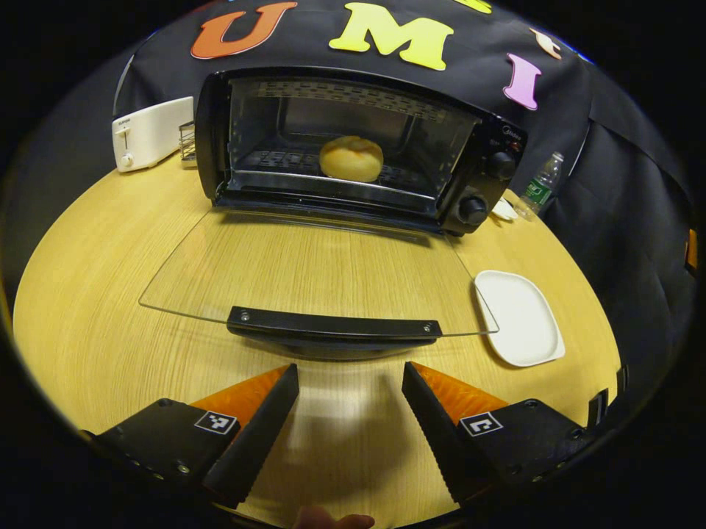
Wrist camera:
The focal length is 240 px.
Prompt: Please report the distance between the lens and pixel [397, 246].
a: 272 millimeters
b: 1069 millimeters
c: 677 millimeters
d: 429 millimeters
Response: a

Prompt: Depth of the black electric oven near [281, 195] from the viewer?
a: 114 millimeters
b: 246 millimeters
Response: b

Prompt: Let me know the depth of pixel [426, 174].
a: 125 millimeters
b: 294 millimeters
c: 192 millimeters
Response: b

